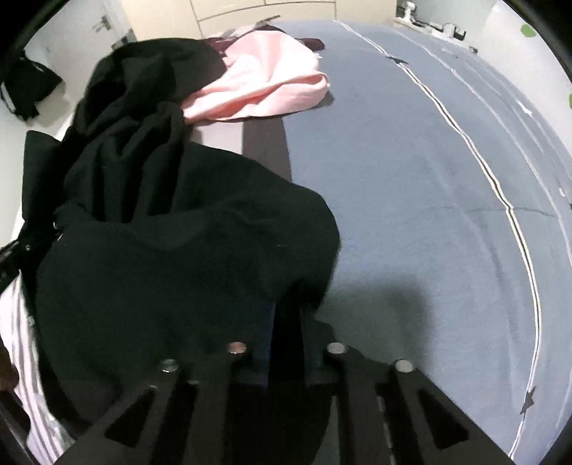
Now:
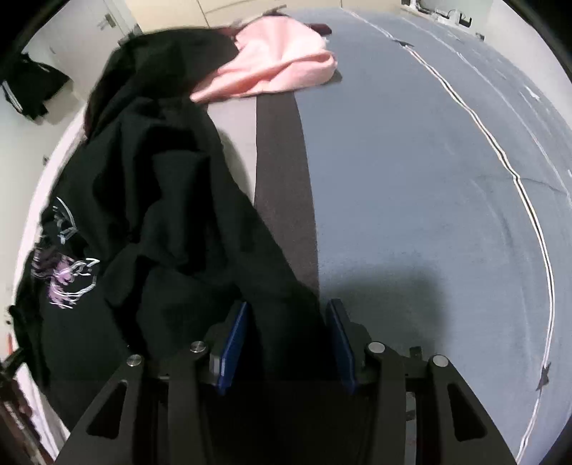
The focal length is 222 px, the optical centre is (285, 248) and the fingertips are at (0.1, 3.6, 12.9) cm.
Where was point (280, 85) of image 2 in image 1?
[269, 109]
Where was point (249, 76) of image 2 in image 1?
[236, 97]
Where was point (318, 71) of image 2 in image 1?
[309, 94]
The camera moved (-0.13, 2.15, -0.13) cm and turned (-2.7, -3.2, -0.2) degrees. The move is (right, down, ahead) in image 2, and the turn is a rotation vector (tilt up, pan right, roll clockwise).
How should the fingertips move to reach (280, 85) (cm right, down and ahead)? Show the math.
In image 1: (269, 109)
Lens distortion: too large to triangulate
Estimated depth ≈ 19.5 cm
Right of the camera ≈ -0.5 cm
Down from the camera ≈ -17.8 cm
From the fingertips = (right, down, depth) - fingertips = (-0.5, -17.8, 19.5) - (0.1, 3.6, 12.9) = (-0.6, -21.4, 6.6) cm
Would closing now pinch that exact spot? no
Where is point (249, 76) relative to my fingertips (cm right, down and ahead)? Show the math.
In image 1: (236, 97)
Lens distortion: too large to triangulate
Estimated depth ≈ 19.7 cm
Right of the camera ≈ -4.1 cm
Down from the camera ≈ -19.9 cm
From the fingertips = (right, down, depth) - fingertips = (-4.1, -19.9, 19.7) - (0.1, 3.6, 12.9) = (-4.2, -23.5, 6.8) cm
Would closing now pinch that exact spot? no
